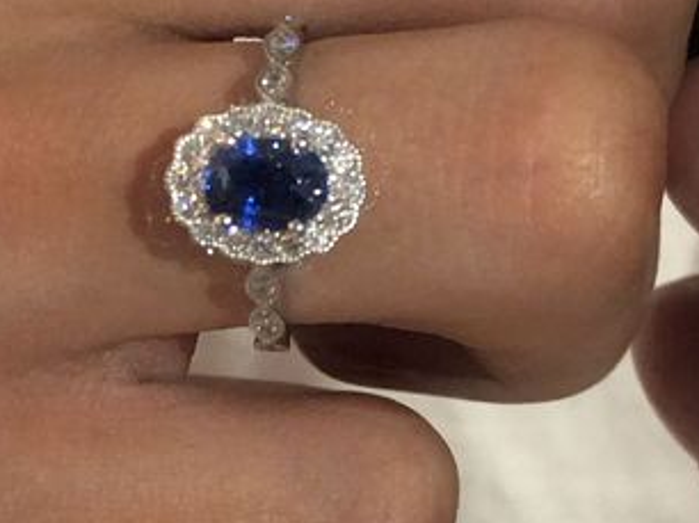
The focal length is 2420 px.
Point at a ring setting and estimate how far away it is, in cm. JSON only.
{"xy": [268, 183], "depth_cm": 13.7}
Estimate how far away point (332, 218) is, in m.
0.140
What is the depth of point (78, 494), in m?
0.147
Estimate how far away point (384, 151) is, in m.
0.139
